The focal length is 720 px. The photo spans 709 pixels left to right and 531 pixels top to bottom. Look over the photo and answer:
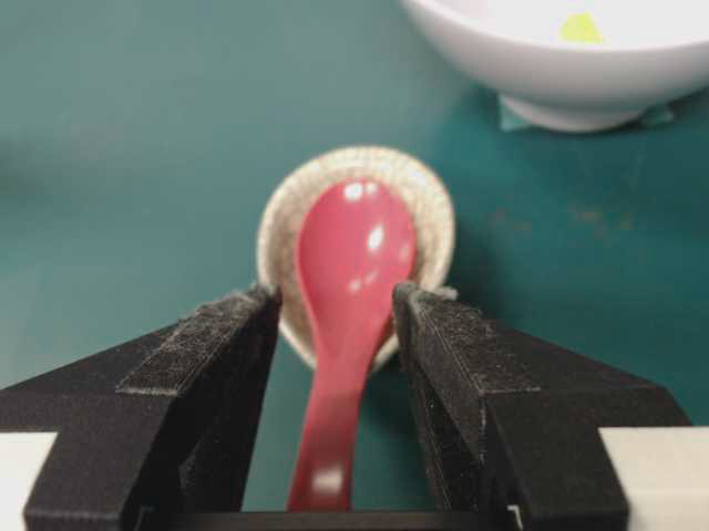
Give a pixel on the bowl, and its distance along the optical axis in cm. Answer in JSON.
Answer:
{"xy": [554, 72], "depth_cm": 22.2}

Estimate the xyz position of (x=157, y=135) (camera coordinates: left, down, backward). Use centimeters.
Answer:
(8.4, -6.1, -31.3)

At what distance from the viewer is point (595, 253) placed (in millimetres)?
249

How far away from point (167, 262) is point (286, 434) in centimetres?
8.6

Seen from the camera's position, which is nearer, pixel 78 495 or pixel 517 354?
pixel 78 495

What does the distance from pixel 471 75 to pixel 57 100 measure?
0.653 ft

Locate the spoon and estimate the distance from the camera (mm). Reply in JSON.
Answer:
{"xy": [352, 249], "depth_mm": 231}

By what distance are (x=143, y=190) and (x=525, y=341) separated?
0.702ft

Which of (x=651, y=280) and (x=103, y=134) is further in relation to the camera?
(x=103, y=134)

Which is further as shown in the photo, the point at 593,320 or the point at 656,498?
the point at 593,320

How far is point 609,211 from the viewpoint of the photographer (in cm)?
26.0

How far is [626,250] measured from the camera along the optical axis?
24.8 centimetres

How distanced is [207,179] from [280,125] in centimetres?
4.1

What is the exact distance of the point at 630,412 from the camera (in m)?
0.087

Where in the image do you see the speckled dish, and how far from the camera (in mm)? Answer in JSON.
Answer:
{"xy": [283, 216], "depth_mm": 240}

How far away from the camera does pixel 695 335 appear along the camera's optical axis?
0.225 m

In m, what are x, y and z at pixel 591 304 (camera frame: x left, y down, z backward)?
(-0.079, 0.009, -0.236)

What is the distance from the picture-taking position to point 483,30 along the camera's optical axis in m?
0.224

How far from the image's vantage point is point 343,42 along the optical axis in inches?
13.49

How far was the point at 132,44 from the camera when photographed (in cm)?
36.0
